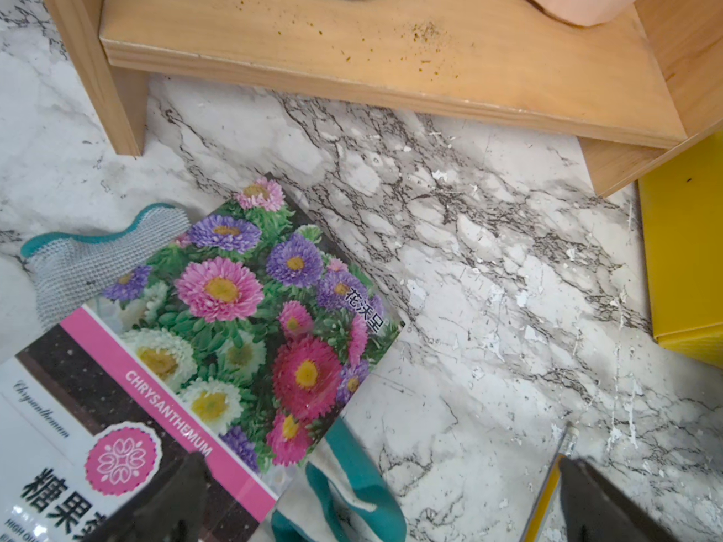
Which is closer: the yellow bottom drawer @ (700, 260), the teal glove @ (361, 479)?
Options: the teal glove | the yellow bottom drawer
the teal glove
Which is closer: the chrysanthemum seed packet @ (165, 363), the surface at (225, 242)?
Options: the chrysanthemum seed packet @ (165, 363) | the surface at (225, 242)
the chrysanthemum seed packet @ (165, 363)
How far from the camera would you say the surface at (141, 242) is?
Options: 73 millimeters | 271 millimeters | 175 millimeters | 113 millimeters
175 millimeters
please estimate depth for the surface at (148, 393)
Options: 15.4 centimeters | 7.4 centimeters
15.4 centimeters
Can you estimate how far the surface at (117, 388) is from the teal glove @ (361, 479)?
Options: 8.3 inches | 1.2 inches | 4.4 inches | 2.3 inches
4.4 inches
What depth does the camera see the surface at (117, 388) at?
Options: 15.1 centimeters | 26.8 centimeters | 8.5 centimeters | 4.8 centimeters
15.1 centimeters
